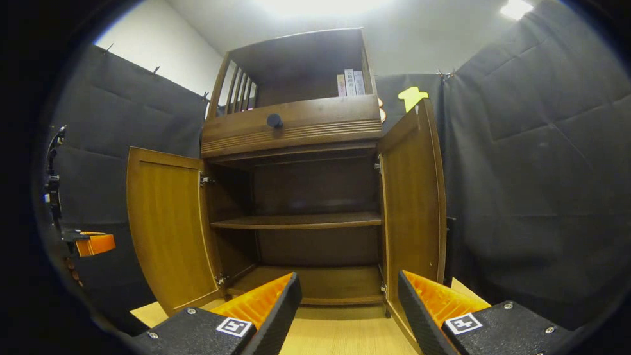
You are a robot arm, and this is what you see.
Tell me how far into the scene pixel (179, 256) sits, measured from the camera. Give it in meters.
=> 0.435 meters.
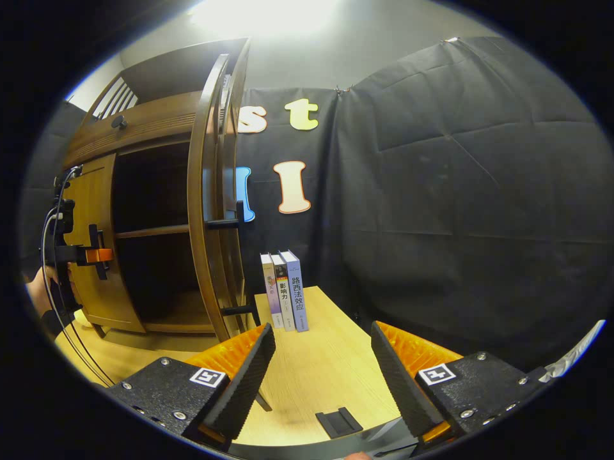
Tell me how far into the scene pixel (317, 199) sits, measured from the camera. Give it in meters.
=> 1.262 meters.
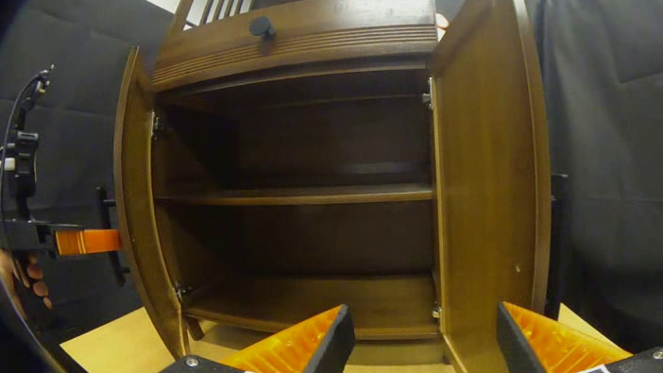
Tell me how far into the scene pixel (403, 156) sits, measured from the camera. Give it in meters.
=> 0.688 meters.
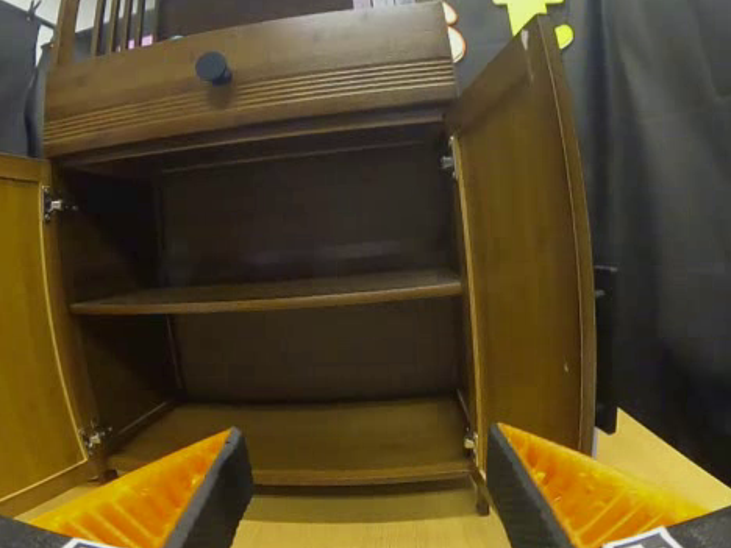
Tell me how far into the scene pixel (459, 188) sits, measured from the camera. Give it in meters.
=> 0.514 meters.
